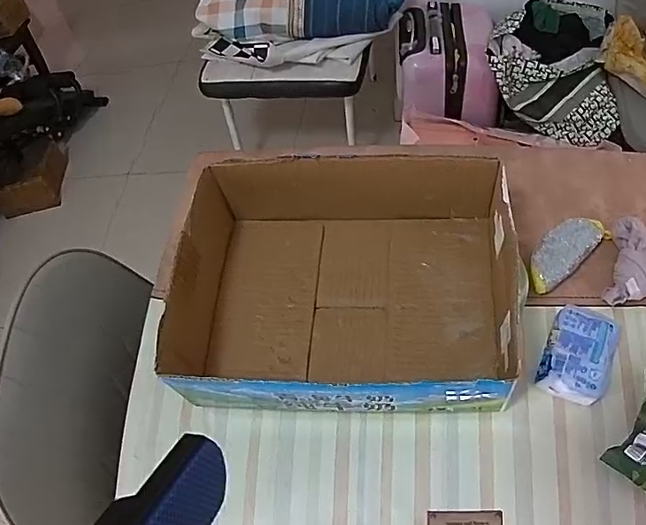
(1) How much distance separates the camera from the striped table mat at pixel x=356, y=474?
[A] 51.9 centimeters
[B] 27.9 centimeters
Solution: A
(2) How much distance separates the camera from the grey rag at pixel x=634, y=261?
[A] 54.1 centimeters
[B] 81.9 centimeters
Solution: A
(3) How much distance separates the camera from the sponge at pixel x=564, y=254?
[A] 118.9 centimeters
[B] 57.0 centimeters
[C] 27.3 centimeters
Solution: B
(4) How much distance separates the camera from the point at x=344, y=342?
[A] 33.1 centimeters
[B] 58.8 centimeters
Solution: B
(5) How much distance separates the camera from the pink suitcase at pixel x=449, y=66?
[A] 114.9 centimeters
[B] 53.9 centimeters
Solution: A
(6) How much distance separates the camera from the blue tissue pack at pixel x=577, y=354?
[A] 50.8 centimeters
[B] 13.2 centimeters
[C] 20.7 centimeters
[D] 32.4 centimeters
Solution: A
